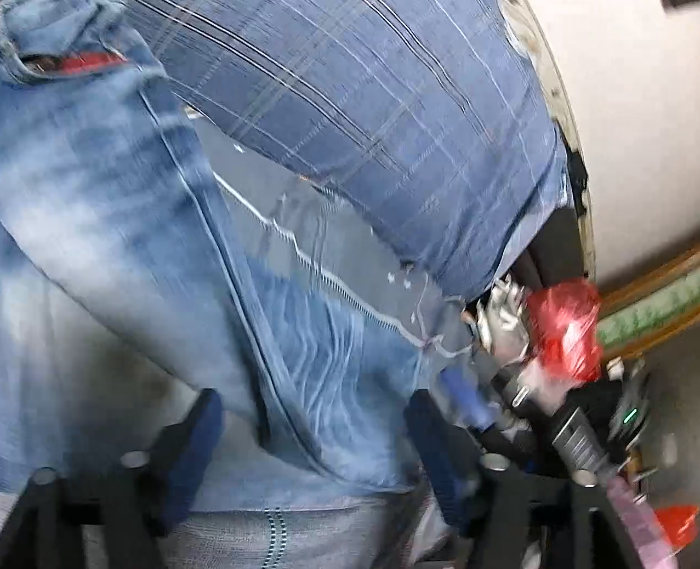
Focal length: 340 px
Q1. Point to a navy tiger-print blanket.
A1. not found

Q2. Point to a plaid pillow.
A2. (373, 81)

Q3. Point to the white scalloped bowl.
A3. no white scalloped bowl in view

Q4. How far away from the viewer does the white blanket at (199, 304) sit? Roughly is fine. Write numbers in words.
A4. can't see any white blanket

